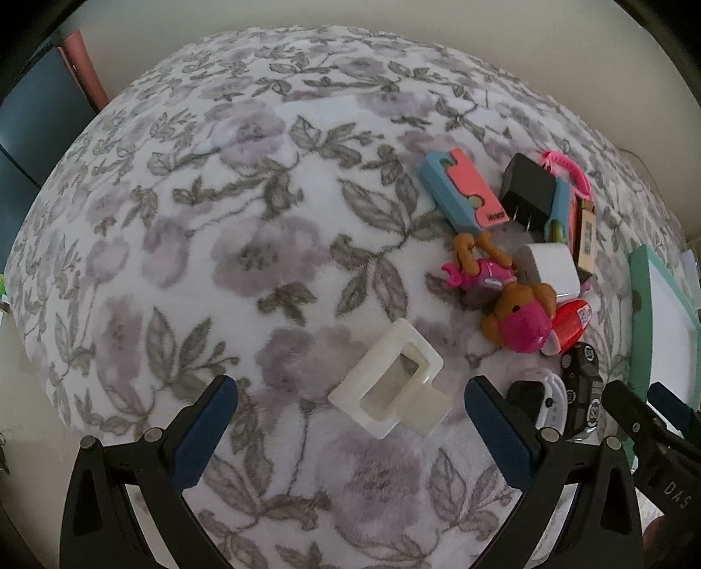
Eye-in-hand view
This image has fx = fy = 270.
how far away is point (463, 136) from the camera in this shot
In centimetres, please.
about 20.2 cm
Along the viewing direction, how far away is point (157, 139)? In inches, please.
about 8.0 in
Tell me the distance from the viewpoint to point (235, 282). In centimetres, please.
about 15.8 cm
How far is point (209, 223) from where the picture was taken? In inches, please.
about 6.7 in
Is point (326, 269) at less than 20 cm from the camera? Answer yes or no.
yes
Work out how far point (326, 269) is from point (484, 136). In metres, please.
about 0.209 m
